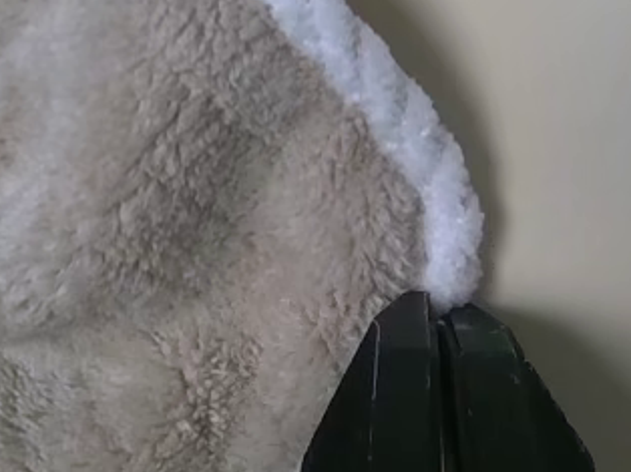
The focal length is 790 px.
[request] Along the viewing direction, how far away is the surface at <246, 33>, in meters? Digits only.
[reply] 0.130
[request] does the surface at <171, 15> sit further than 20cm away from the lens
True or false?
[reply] False
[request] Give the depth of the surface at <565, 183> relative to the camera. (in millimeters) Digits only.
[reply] 131
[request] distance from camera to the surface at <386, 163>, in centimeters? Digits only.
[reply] 12.5
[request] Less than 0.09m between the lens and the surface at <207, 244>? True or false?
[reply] False
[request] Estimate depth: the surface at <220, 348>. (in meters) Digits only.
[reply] 0.130
